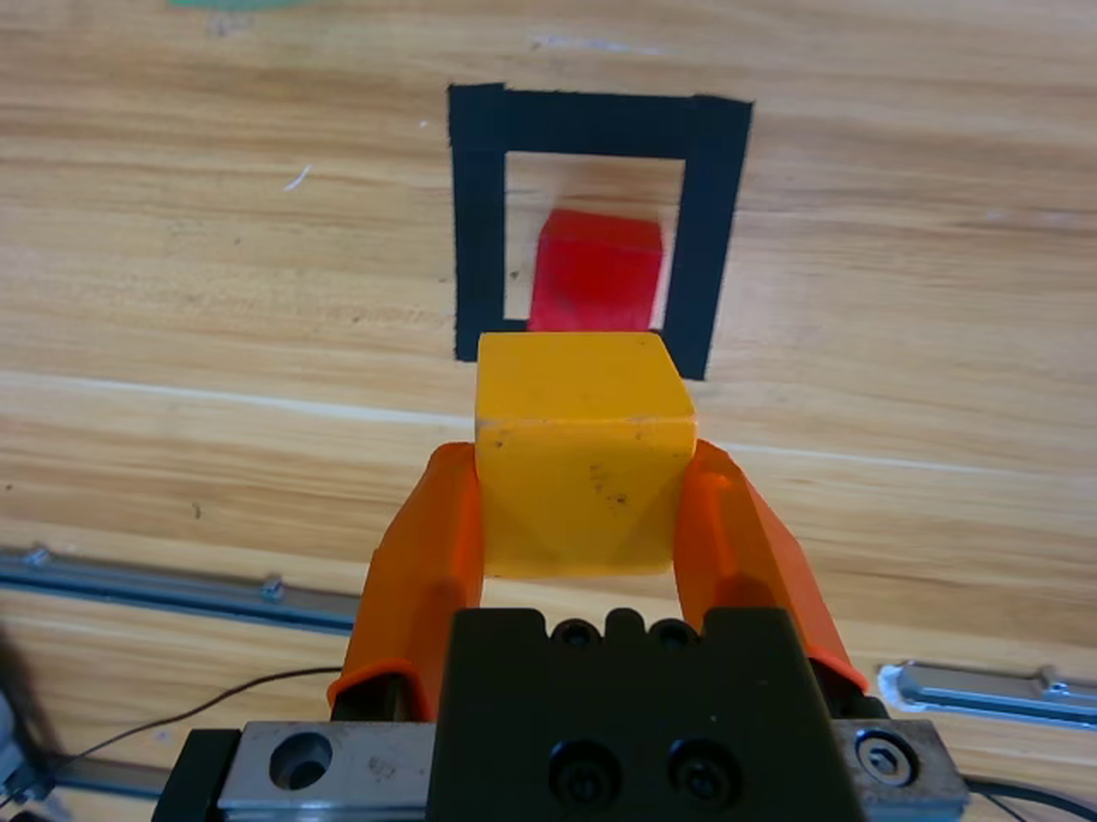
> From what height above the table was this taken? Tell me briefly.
The camera is 24.9 cm above the table.
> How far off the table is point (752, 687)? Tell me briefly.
Point (752, 687) is 19.7 cm above the table.
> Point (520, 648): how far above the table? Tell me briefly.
Relative to the table, the height of point (520, 648) is 19.5 cm.
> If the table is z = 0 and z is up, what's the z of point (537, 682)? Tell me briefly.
Relative to the table, the height of point (537, 682) is 20.0 cm.
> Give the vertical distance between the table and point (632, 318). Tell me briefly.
Relative to the table, the height of point (632, 318) is 4.2 cm.
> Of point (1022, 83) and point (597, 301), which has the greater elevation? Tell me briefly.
The one that's higher is point (597, 301).
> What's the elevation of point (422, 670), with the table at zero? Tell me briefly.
Point (422, 670) is 18.9 cm above the table.
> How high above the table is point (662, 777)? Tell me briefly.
Relative to the table, the height of point (662, 777) is 20.9 cm.
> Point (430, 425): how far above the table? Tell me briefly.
Point (430, 425) is 0.0 cm above the table.
